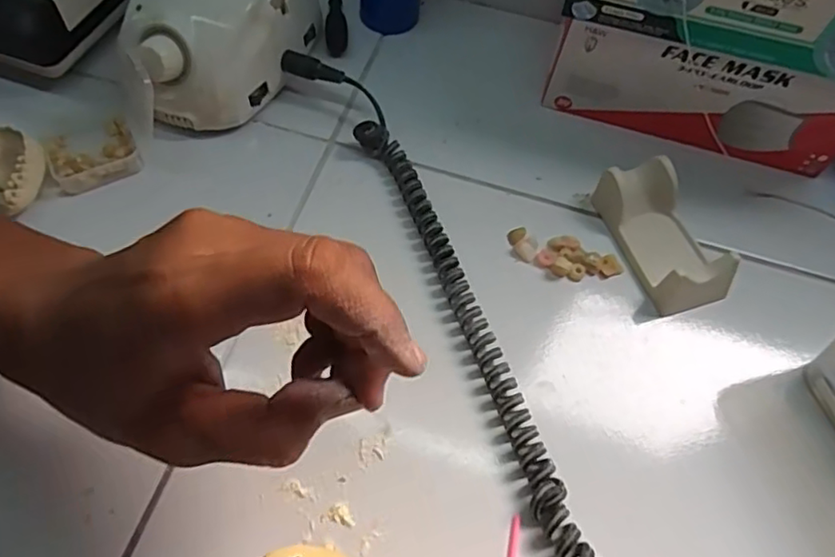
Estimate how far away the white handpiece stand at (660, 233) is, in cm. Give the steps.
Opposite edges: (613, 168), (700, 308)
Physical size: about 10.4 cm
Size in pixels = sqrt((700 - 613)^2 + (308 - 168)^2) = 165 px
Focal length: about 610 px
Distance = focal length * physical size / size in pixels = 610 * 10.4 / 165 = 38.4 cm
